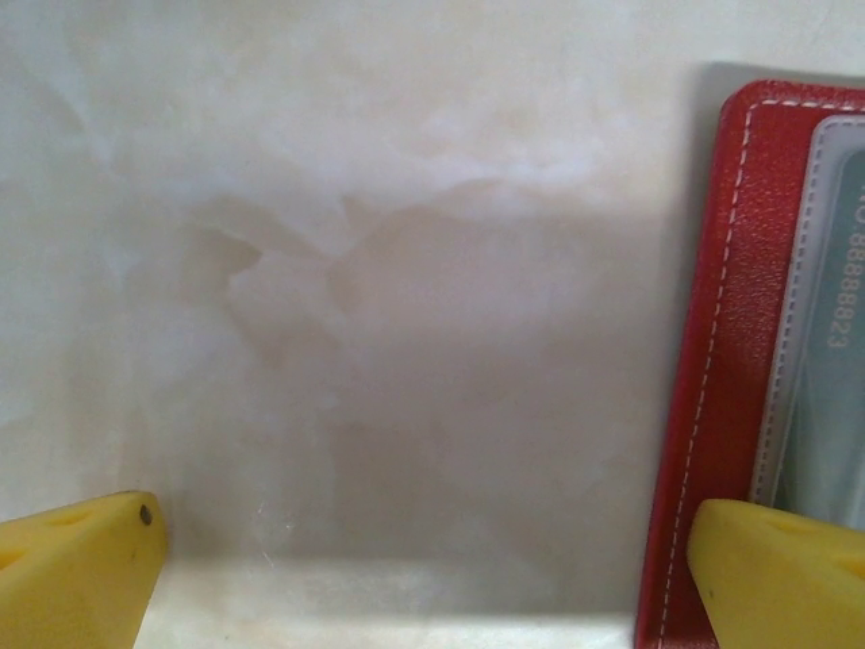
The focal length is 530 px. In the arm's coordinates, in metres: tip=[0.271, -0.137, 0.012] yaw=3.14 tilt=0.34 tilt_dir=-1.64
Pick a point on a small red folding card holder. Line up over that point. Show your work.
Small red folding card holder: at (771, 118)
Going straight down, the gripper lands at: (427, 516)
Offset right in the picture ≈ 0.053 m
Offset up in the picture ≈ 0.068 m
Picture right, in the arm's axes = (cos(yaw), sin(yaw)) = (cos(3.14), sin(3.14)) = (-1.000, 0.002)
Picture up, in the arm's axes = (-sin(yaw), cos(yaw)) = (-0.002, -1.000)
Move = offset right * picture right + offset up * picture up = 0.053 * (-1.000, 0.002) + 0.068 * (-0.002, -1.000) = (-0.053, -0.068) m
Goal = tip + move = (0.271, -0.137) + (-0.053, -0.068) = (0.218, -0.205) m
Length of the move = sqrt((-0.053)^2 + (-0.068)^2) = 0.086 m
Lined up before moving (within 0.02 m)? 0.086 >= 0.02, so no
